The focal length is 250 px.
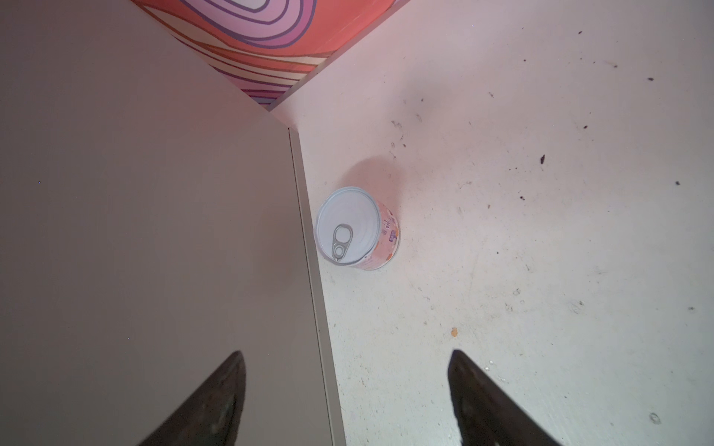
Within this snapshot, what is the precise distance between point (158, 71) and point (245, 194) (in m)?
0.121

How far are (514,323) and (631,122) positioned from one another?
0.179 metres

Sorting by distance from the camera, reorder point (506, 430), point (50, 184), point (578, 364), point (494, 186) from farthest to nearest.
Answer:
point (494, 186)
point (578, 364)
point (50, 184)
point (506, 430)

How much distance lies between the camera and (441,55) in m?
0.298

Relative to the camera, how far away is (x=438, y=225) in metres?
0.261

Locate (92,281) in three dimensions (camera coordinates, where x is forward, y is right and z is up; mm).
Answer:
(139, -139, -31)

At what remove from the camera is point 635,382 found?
17.4 centimetres

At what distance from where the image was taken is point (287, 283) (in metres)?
0.276

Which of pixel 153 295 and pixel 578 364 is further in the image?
pixel 578 364

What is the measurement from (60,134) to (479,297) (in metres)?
0.324

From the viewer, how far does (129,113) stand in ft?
0.607

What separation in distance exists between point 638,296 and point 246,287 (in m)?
0.306

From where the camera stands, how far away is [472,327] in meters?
0.229

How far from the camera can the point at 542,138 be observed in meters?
0.230

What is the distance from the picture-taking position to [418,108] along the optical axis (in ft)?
0.983

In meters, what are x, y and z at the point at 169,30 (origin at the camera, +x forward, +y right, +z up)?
(0.352, -0.243, 0.254)

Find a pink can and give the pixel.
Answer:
(357, 228)

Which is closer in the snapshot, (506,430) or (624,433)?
(506,430)
